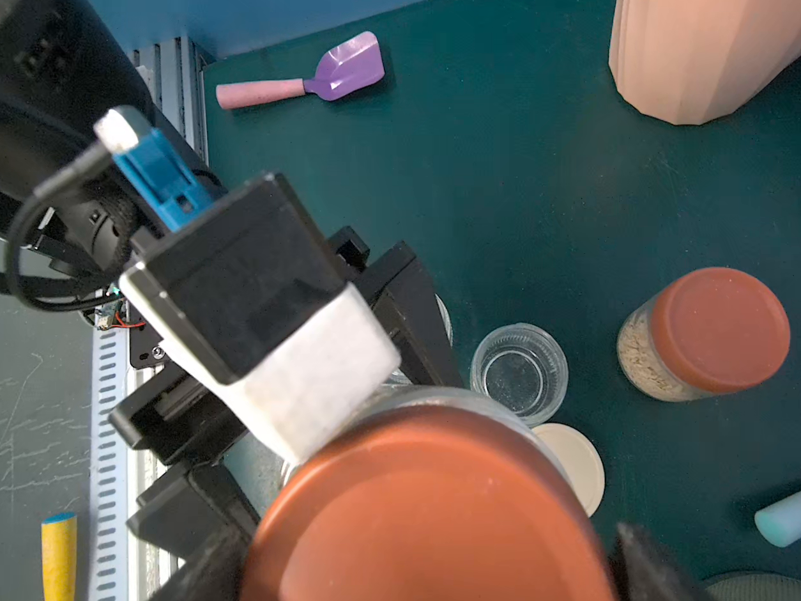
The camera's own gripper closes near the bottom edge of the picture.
Query: How far must the arm move sideways so the gripper is aligned with the red lid located at 721,332? Roughly is fine.
Result: 21 centimetres to the right, more or less.
Query: Along the direction of approach, how far does the red lid located at 721,332 lie ahead of the tips? Roughly is fine.
Result: 20 centimetres in the pointing direction.
